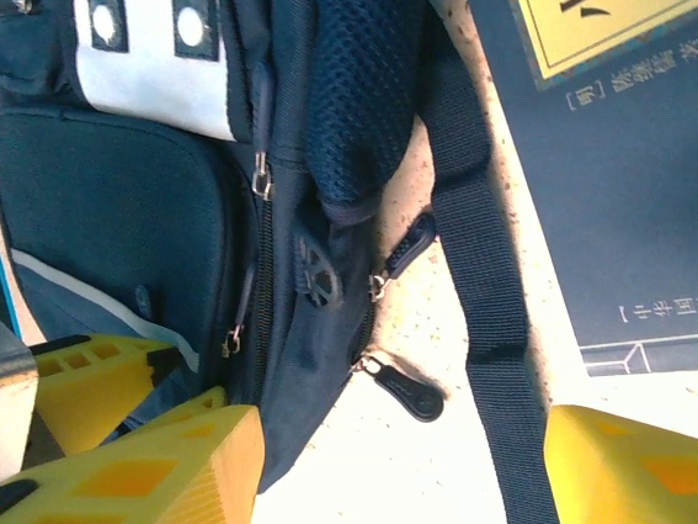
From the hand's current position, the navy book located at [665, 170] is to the right.
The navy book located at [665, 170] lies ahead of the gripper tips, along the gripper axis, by 1.9 in.
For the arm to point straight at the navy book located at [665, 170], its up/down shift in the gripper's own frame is 1.5 in up.
